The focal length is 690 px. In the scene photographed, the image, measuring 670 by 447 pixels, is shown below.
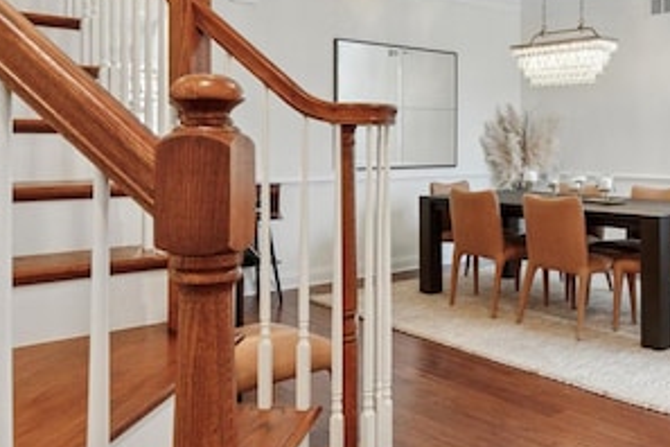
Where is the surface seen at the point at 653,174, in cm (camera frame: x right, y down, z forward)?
(301, -45, 615)

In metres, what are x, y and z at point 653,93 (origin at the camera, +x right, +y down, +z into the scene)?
(3.00, -1.22, 6.07)

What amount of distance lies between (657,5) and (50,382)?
6.07 meters

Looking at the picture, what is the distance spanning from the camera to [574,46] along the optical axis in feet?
15.2

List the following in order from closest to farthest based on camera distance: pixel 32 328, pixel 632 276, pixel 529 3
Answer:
pixel 32 328 < pixel 632 276 < pixel 529 3

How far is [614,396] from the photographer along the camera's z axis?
10.2ft

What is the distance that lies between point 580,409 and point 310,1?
4.08m

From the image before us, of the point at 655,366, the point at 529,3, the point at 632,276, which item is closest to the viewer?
the point at 655,366

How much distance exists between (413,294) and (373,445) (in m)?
3.48

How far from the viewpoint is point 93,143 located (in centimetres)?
76

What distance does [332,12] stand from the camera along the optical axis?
233 inches

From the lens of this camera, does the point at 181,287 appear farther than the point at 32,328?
No

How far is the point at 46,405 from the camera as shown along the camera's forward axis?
1.61 meters

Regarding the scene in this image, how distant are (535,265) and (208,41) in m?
2.87

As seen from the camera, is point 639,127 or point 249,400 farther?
point 639,127

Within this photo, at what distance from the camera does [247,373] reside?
2449 mm

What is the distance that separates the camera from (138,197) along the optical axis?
0.75m

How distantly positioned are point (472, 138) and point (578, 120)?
3.82 feet

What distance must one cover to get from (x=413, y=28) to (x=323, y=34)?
1.00m

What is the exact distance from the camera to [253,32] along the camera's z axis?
5.55 meters

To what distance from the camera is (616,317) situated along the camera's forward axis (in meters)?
4.01

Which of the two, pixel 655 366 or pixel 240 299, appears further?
pixel 240 299

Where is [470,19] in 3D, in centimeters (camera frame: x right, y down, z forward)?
(137, -207, 674)
